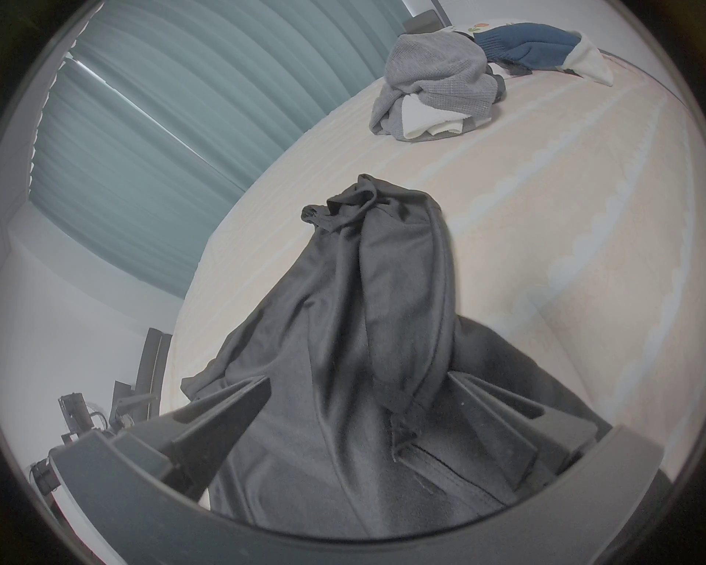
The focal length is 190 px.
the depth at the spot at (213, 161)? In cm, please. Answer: 99.1 cm
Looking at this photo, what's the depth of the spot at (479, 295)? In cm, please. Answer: 10.4 cm
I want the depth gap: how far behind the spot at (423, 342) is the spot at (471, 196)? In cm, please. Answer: 3.1 cm
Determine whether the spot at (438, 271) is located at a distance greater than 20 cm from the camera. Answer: No
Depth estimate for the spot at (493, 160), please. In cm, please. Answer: 13.3 cm
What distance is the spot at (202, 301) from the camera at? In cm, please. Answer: 48.2 cm
